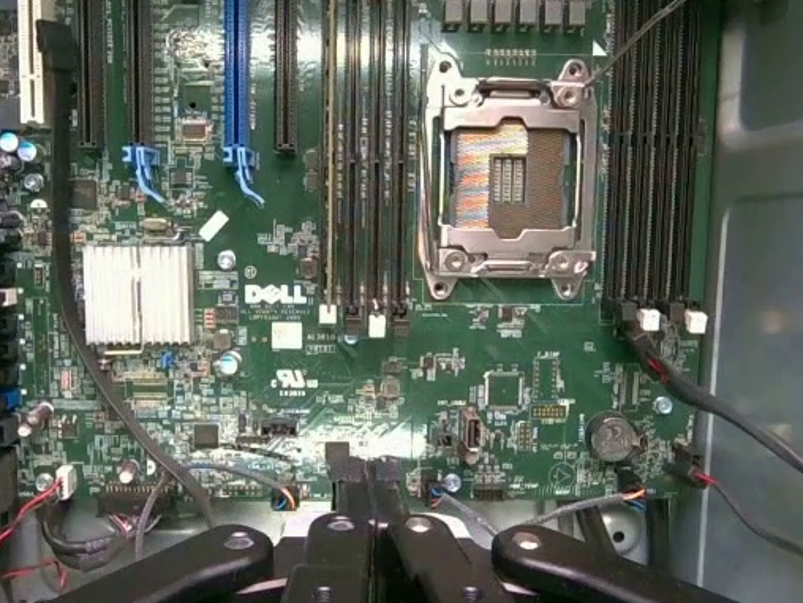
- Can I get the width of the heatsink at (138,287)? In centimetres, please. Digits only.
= 4.5
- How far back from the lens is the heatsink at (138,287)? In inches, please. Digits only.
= 10.3
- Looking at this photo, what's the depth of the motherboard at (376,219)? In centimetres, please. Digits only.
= 26.8
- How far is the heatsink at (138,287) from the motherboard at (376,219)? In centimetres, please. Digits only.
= 10.5
